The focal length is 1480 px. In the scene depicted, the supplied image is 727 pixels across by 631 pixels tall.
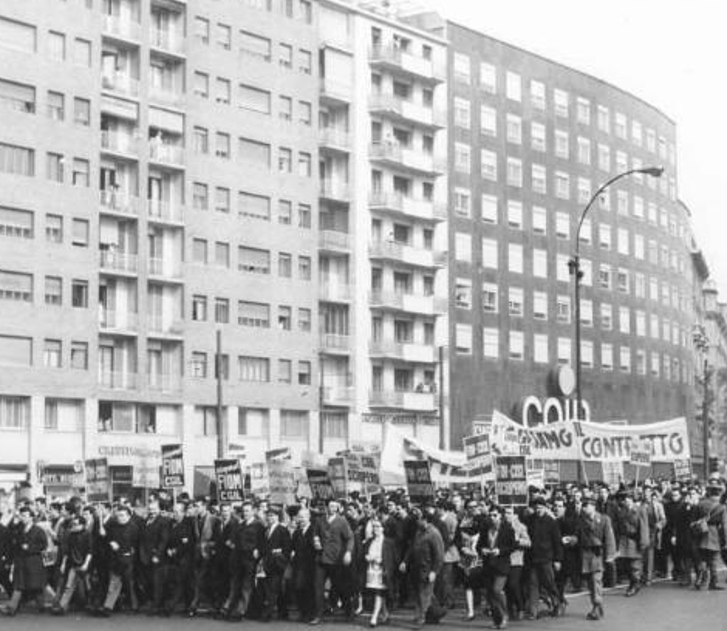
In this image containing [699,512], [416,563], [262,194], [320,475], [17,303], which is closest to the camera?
[416,563]

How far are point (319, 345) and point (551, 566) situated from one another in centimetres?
5429

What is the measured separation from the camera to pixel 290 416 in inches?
2860

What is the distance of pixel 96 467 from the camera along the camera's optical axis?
97.8 ft

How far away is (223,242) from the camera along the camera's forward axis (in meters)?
69.8

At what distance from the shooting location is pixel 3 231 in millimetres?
60324

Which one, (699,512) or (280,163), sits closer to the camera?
(699,512)

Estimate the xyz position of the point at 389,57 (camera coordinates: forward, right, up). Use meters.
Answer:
(78.17, 1.35, 13.62)

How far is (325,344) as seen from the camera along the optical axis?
246ft

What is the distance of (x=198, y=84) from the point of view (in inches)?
2709

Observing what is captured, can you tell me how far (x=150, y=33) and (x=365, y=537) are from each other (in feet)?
162

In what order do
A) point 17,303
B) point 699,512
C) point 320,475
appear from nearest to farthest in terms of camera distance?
point 699,512 < point 320,475 < point 17,303

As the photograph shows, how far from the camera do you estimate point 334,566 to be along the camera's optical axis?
67.9 ft

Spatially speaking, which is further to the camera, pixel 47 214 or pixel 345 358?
pixel 345 358

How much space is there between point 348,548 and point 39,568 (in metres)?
5.14

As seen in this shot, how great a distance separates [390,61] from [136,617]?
5946cm

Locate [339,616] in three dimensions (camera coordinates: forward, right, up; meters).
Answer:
(21.23, -0.34, -4.31)

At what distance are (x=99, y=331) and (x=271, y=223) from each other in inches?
475

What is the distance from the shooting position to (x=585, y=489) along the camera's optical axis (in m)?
26.4

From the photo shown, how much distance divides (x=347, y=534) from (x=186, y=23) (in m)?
50.7

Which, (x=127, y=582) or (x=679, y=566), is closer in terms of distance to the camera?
(x=127, y=582)

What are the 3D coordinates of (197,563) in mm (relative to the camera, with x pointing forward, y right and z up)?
(22167, -2491, -3719)

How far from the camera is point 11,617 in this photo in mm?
21889
